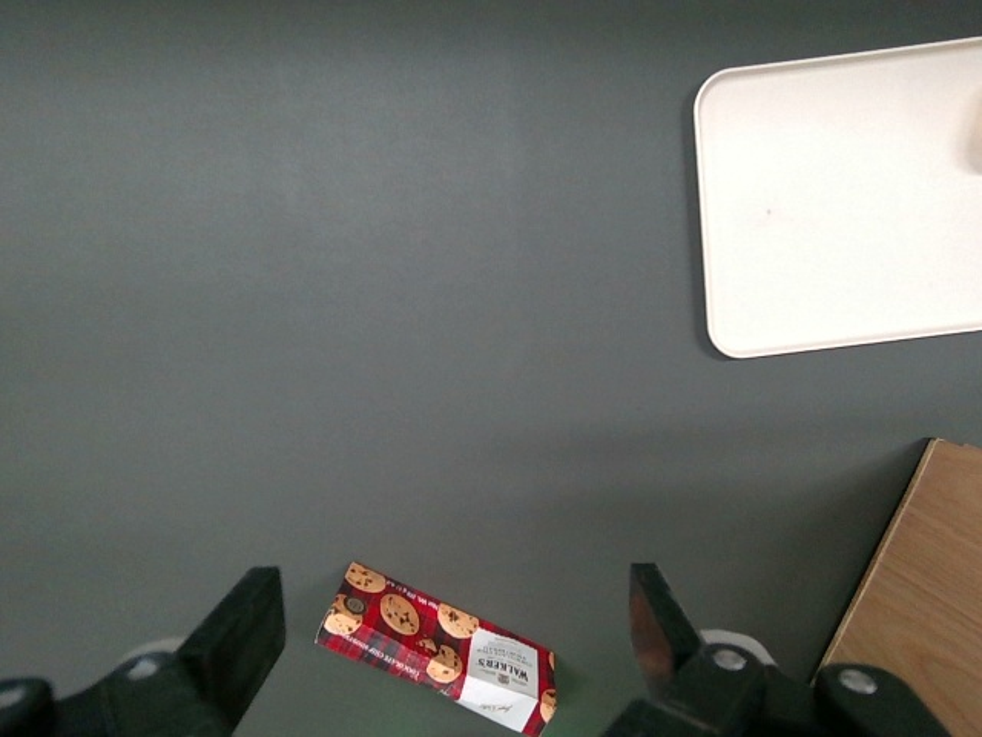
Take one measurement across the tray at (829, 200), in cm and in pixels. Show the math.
True span ≈ 27.0 cm
Edge pixels: (835, 55), (854, 345)
Span in the image = √((854 - 835)² + (345 - 55)²) = 291 px
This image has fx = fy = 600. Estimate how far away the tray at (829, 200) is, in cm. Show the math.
Depth = focal length · true span / span in the image = 600 · 27.0 / 291 = 55.7 cm
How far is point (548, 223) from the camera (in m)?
0.570
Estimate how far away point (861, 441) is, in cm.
60.3
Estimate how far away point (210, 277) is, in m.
0.578
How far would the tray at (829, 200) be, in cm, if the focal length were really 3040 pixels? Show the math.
Depth = focal length · true span / span in the image = 3040 · 27.0 / 291 = 282.1 cm
